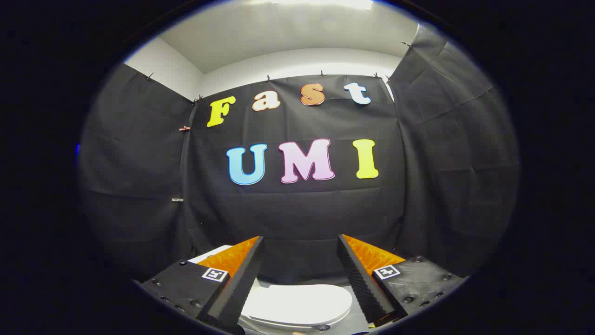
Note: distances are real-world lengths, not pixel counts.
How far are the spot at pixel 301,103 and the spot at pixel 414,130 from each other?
88.5 centimetres
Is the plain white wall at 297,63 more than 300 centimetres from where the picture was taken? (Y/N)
N
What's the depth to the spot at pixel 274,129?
106.9 centimetres
